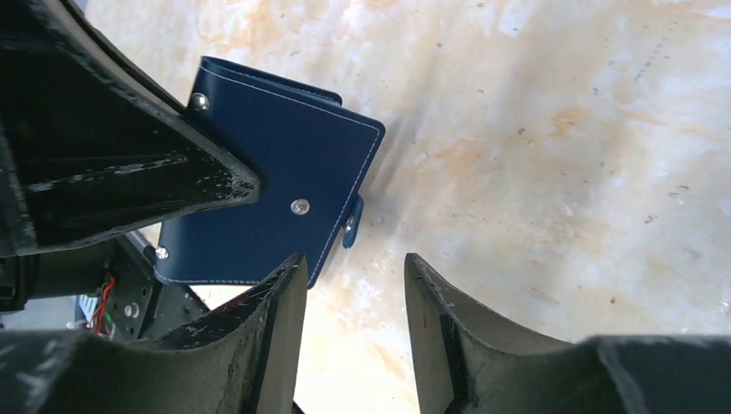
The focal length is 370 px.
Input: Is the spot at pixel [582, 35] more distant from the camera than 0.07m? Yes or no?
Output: Yes.
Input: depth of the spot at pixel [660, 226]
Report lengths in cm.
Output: 13.7cm.
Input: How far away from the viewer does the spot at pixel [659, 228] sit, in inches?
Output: 5.4in.
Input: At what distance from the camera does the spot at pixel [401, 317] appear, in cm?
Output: 19.5cm.
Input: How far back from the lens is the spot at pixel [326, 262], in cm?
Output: 22.6cm.
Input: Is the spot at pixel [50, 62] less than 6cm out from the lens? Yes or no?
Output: No.
